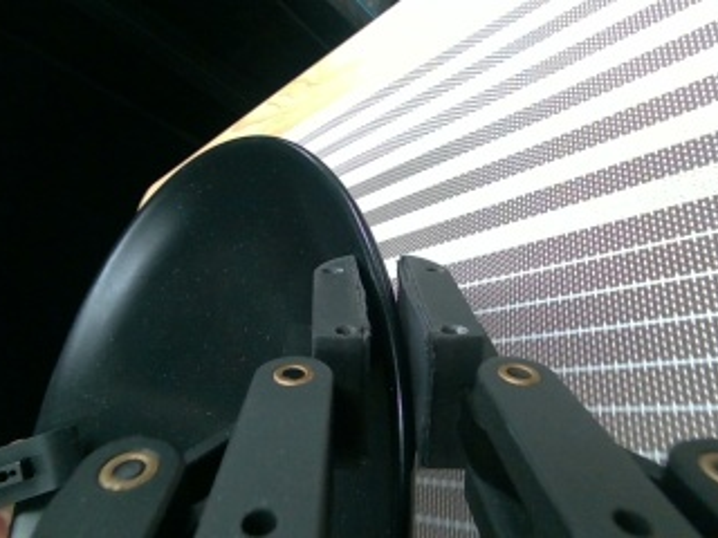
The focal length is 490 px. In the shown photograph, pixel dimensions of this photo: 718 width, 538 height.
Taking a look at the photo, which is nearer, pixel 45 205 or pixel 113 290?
pixel 113 290

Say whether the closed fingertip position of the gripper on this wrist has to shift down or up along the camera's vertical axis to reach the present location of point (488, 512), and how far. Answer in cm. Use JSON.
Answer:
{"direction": "down", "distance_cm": 2.5}

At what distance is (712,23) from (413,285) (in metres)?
0.17

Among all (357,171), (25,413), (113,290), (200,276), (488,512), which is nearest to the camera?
(488,512)

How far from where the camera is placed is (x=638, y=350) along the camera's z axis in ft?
0.49

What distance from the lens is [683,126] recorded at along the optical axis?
0.548ft

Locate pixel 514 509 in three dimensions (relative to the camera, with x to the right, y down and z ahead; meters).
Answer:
(0.019, 0.030, 0.062)

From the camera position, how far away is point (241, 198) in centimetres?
16.6

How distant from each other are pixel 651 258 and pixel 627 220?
0.02m

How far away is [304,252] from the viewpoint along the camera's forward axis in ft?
0.45

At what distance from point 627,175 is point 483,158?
65 millimetres

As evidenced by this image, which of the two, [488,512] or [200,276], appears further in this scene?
[200,276]

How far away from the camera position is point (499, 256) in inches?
7.83

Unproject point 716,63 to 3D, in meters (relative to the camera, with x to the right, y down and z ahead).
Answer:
(0.119, -0.069, 0.167)

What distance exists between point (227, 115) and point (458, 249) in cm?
136.7

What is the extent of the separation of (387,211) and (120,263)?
0.434ft

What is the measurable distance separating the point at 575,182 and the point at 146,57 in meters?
1.37

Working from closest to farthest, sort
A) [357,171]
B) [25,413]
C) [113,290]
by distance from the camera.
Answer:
[113,290], [357,171], [25,413]

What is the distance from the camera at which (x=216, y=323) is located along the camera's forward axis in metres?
0.17

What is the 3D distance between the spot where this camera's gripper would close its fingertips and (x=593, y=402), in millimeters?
88

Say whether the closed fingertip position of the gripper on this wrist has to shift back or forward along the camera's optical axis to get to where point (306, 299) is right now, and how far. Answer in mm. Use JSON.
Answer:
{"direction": "forward", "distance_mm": 21}

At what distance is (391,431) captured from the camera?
8.2 centimetres

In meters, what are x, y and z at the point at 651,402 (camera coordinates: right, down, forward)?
(0.084, 0.038, 0.144)

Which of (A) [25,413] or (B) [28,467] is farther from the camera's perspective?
(A) [25,413]

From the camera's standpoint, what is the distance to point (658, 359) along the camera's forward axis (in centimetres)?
14.6

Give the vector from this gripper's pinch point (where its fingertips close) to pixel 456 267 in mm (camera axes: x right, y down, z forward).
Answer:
(38, -7, 99)

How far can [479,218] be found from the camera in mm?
214
